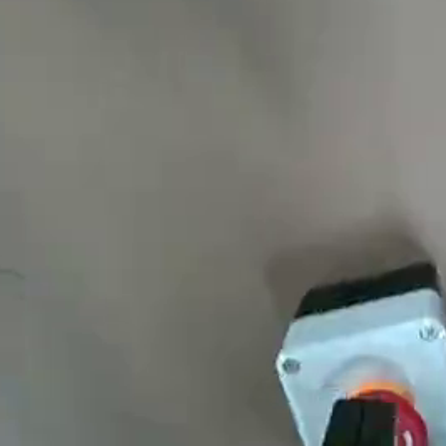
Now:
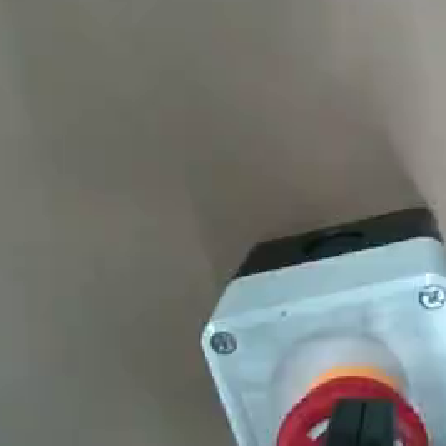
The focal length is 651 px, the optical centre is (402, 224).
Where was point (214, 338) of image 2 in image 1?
[284, 362]
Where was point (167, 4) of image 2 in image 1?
[242, 125]
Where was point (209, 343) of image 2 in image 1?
[281, 366]
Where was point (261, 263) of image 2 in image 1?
[313, 306]
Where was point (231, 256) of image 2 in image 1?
[289, 299]
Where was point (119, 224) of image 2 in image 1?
[208, 278]
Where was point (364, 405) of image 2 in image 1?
on the gripper
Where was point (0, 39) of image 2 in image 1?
[126, 152]
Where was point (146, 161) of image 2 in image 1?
[227, 233]
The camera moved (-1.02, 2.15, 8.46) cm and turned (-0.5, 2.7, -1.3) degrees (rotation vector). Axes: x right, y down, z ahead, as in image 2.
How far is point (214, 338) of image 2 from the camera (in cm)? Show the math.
In image 1: (284, 362)
Lens distortion: small
Without the rotation = (284, 362) rotated by (0.5, -2.7, 1.3) degrees = (249, 354)
Shift in x = 249 - 214 = 35 px
Pixels from centre = 249 - 402 = -153 px
Depth = (focal length * move right - pixels from centre * move ahead) / shift = (651 * (-1.02) - (-153) * 8.46) / 35 = (-664.02 - (-1294.38)) / 35 = 630.36 / 35 = 18.0 cm
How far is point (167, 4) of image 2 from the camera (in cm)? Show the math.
In image 1: (242, 125)
Lens distortion: small
Without the rotation = (242, 125) rotated by (0.5, -2.7, 1.3) degrees = (211, 114)
Shift in y = 114 - 4 = 110 px
Pixels from centre = 114 - 224 = -110 px
Depth = (focal length * move down - pixels from centre * move ahead) / shift = (651 * 2.15 - (-110) * 8.46) / 110 = (1399.65 - (-930.6)) / 110 = 2330.25 / 110 = 21.2 cm
